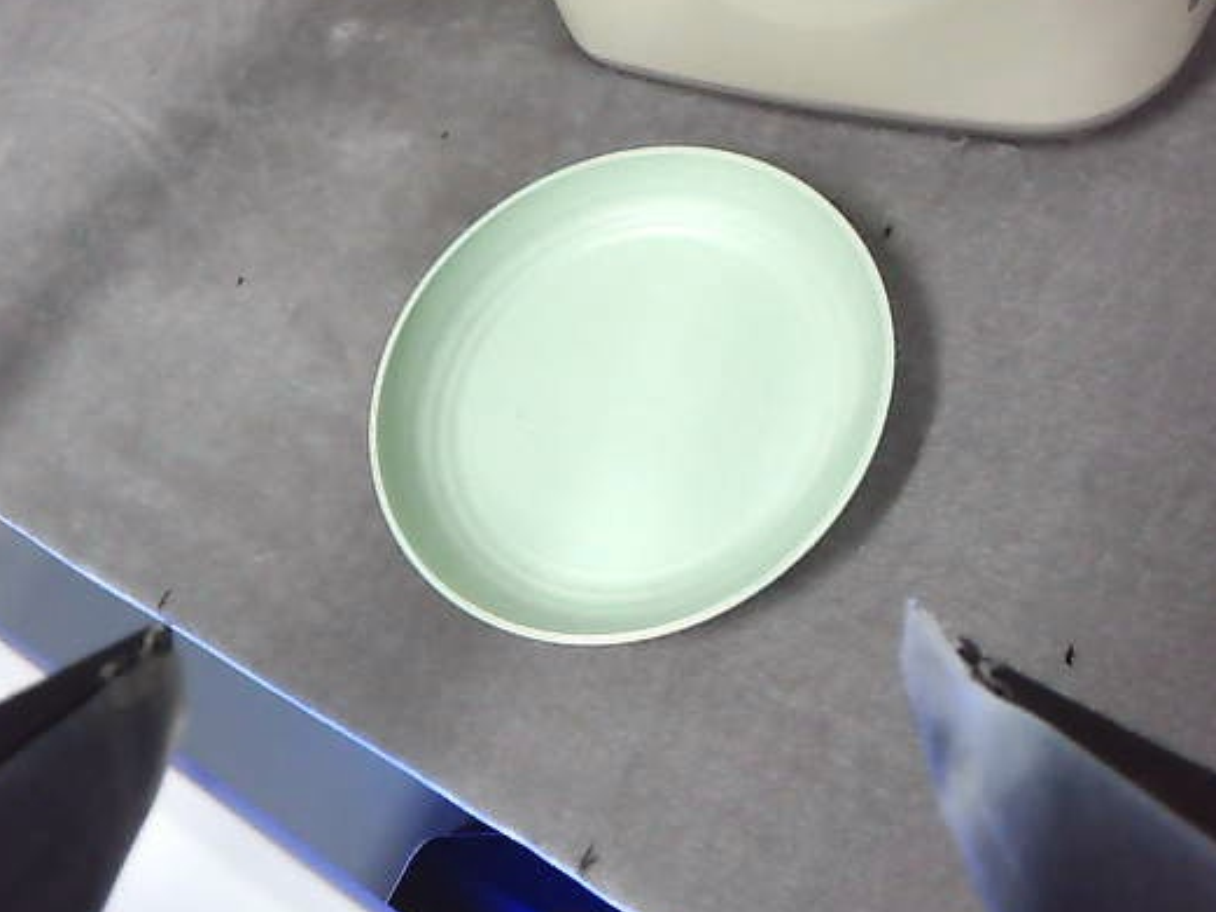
**Question:** How wide is the mint-green plate from the gripper's point of view? Tell me briefly.
**Answer:** 0.194 metres wide.

**Question:** At what distance from the camera does the mint-green plate appear? Tell me briefly.
**Answer:** About 0.396 metres from the camera.

